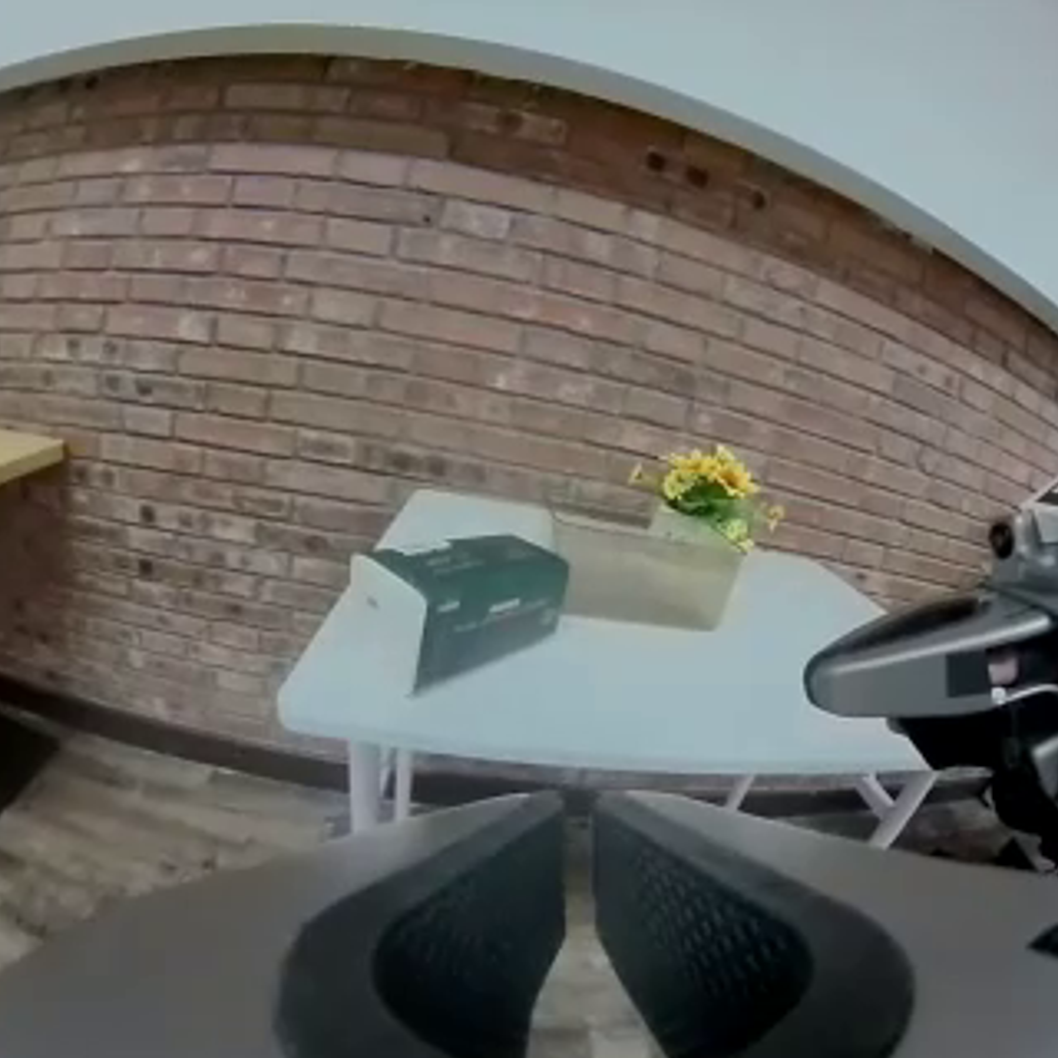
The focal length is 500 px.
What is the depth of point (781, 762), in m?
0.367
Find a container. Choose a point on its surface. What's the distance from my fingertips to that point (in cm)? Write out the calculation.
Where the fingertips would meet: at (619, 781), depth ≈ 11.0 cm
Container: at (629, 573), depth ≈ 52.0 cm
Forward = object depth − fingertip depth = 52.0 − 11.0 = 41.0 cm
Right of the fingertips ≈ 3.9 cm
Down from the fingertips ≈ -3.1 cm
Total distance = √(forward² + right² + down²) = √(41.0² + 3.9² + (-3.1)²) = 41.3 cm
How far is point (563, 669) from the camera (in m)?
0.424
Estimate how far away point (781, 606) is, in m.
0.694
